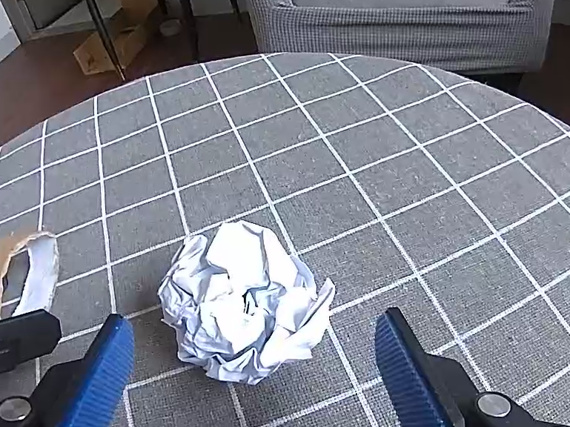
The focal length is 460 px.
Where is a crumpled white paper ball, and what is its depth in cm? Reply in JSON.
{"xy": [244, 310], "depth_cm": 13.6}
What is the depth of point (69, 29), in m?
2.049
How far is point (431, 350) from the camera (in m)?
0.147
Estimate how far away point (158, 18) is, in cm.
165.0
